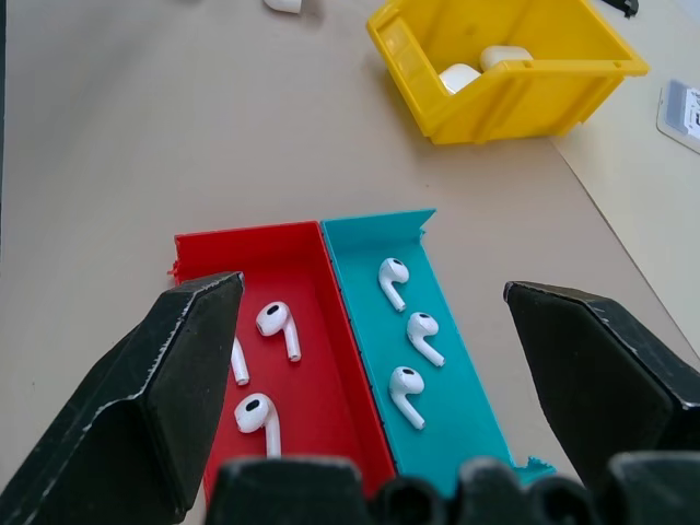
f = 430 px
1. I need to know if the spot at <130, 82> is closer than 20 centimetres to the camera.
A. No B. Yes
A.
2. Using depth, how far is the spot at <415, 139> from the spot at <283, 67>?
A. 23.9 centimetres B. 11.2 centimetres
B.
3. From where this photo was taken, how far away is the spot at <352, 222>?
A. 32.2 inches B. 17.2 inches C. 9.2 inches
C.
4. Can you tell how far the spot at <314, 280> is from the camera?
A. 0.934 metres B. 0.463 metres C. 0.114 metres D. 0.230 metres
D.
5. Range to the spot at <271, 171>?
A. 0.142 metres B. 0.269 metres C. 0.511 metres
B.
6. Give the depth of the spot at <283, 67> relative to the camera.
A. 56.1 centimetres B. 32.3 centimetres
B.
